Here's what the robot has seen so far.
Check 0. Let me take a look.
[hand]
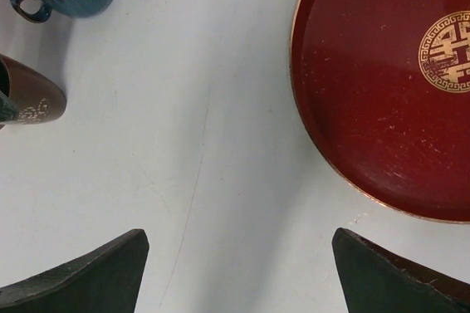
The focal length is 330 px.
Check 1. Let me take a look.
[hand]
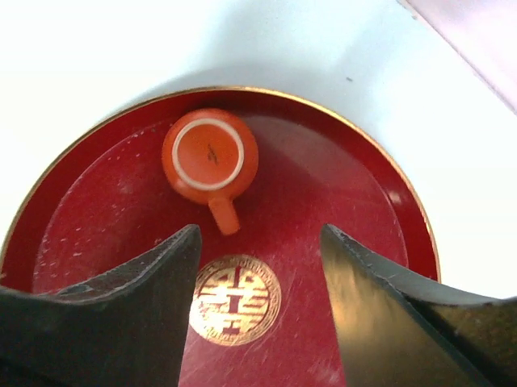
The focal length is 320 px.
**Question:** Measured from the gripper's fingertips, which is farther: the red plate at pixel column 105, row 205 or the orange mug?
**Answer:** red plate

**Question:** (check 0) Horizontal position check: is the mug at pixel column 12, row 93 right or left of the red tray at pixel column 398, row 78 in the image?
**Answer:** left

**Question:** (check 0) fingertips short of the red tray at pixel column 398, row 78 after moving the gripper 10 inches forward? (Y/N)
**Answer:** N

